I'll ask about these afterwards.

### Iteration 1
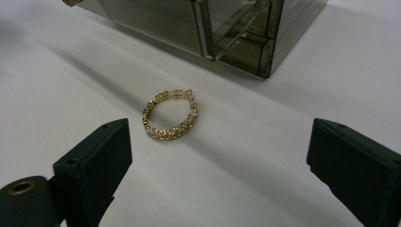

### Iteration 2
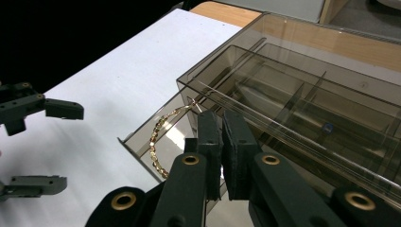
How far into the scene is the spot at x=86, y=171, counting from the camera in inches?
Approximately 10.0 inches
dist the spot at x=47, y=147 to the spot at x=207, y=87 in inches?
Approximately 10.3 inches
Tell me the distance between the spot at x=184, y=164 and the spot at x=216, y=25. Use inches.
Approximately 15.8 inches
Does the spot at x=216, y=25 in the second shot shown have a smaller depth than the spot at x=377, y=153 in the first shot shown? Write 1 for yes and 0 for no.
0
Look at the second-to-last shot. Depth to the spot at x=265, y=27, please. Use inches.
Approximately 5.4 inches
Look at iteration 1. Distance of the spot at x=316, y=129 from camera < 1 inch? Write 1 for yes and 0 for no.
0
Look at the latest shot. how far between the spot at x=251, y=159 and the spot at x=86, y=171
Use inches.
Approximately 9.7 inches
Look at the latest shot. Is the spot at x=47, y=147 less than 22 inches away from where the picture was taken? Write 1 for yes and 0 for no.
1
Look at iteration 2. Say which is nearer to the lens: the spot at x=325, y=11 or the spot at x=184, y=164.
The spot at x=184, y=164
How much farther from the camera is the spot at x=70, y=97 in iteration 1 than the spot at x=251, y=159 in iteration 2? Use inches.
4.7 inches
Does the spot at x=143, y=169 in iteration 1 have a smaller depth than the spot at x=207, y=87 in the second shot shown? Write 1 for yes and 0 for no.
1
